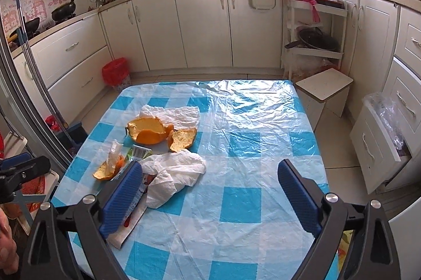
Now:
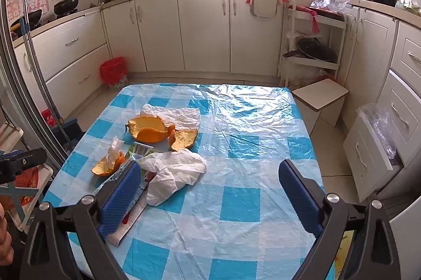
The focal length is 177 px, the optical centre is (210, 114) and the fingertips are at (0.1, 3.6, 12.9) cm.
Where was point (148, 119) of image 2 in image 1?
[147, 121]
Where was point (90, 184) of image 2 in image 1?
[92, 189]
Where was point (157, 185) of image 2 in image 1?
[156, 188]
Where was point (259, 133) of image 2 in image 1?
[260, 130]
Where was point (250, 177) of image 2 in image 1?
[251, 176]
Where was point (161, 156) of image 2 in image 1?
[160, 157]
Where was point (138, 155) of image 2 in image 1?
[136, 158]
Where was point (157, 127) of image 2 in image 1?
[155, 128]
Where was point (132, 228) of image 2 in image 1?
[133, 231]
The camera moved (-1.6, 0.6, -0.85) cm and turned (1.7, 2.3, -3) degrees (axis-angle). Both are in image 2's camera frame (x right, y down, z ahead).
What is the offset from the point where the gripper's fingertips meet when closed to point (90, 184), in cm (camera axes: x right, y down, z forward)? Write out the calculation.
In image 1: (92, 189)
Lens distortion: too large to triangulate
Depth by eye ≈ 24.4 cm
Right of the camera ≈ -21.5 cm
Down from the camera ≈ 12.6 cm
From the fingertips = (right, down, depth) − fingertips = (-21.5, 12.6, 24.4) − (0.1, 3.6, 12.9) = (-21.6, 9.0, 11.5) cm
Is that point where the fingertips would close? no
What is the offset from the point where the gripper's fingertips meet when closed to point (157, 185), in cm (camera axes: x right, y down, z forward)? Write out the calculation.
In image 1: (156, 188)
Lens distortion: significant, but it mostly cancels in the depth
With the camera's turn undone = (156, 188) rotated by (-1.7, -2.3, 3) degrees = (143, 192)
Parallax in x = 143 − 157 = -14 px
Pixels from centre = 143 − 210 = -67 px
Depth = (focal length × move right − pixels from centre × move ahead) / parallax = (177 × (-1.6) − (-67) × (-0.85)) / (-14) = (-283.2 − 56.95) / (-14) = -340.15 / (-14) = 24.3 cm
Right of the camera ≈ -7.9 cm
Down from the camera ≈ 10.7 cm
From the fingertips = (right, down, depth) − fingertips = (-7.9, 10.7, 24.3) − (0.1, 3.6, 12.9) = (-8.0, 7.1, 11.4) cm
Is that point where the fingertips would close? no
